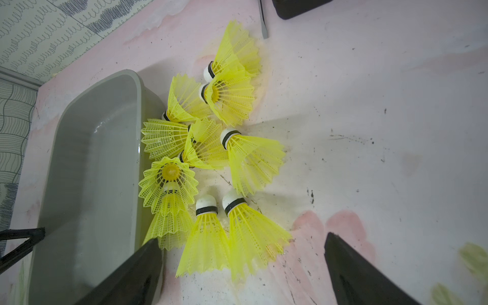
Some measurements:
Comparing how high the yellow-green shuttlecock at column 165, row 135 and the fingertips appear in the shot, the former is higher.
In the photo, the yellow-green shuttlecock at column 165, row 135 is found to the left of the gripper.
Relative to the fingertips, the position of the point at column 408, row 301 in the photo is lower.
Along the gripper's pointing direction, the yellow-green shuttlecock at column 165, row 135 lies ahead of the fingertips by 14.5 centimeters.
